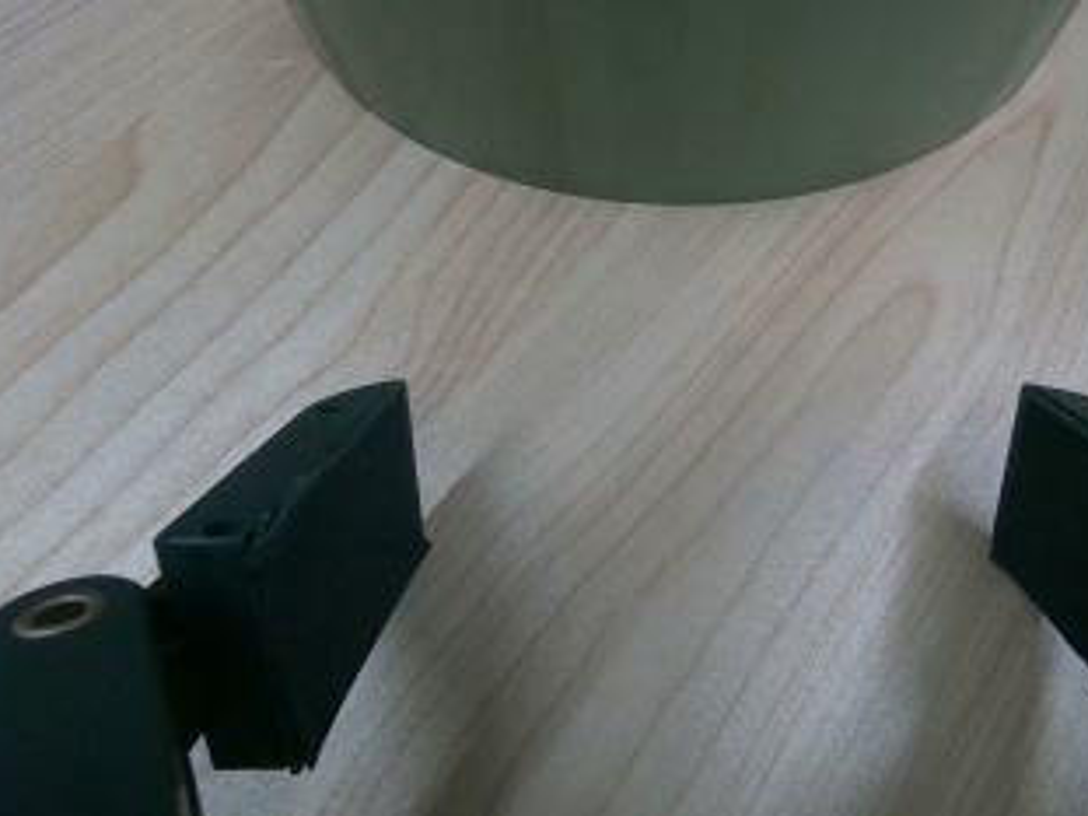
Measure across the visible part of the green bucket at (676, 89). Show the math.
True size ≈ 11.3 cm
Edges: (362, 103), (1002, 103)
Size in the image = 1002 - 362 = 640 px
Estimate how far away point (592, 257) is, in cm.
12.3
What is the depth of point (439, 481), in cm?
10.6
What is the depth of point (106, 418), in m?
0.111
